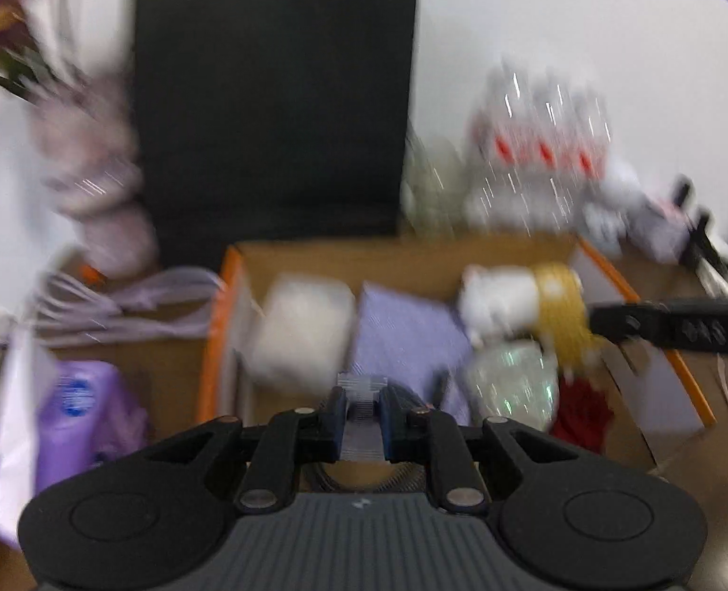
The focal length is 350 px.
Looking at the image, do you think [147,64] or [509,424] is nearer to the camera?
[509,424]

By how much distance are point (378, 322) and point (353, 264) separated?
0.169ft

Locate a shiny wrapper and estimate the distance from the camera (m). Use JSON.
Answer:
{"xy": [511, 384], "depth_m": 0.197}

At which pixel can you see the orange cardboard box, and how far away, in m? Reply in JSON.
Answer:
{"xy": [623, 285], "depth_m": 0.260}

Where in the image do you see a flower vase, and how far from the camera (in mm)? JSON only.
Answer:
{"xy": [100, 181], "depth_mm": 269}

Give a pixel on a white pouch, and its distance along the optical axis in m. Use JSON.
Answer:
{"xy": [304, 333], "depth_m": 0.249}

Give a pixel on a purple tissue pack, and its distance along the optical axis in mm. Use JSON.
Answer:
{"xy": [81, 417], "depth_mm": 142}

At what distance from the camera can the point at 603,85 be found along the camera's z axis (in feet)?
1.130

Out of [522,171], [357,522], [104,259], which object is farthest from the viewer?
[522,171]

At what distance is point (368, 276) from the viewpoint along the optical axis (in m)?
0.299

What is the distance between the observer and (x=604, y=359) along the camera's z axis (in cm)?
27.8

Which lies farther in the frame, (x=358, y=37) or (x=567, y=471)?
(x=358, y=37)

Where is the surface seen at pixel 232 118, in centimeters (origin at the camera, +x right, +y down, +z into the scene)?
(-11.3, -15.4, 26.1)

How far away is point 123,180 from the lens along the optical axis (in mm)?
285

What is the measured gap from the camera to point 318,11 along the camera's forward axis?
215 mm

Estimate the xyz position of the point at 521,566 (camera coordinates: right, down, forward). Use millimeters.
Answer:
(24, 42, 38)

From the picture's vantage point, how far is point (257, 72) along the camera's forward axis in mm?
242

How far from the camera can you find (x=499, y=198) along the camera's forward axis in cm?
42.1

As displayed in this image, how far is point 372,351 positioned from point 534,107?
1.161ft

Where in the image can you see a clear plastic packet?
(364, 399)

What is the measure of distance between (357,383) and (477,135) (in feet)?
1.200

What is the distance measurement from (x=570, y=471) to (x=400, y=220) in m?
0.309

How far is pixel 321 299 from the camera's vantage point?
268 mm
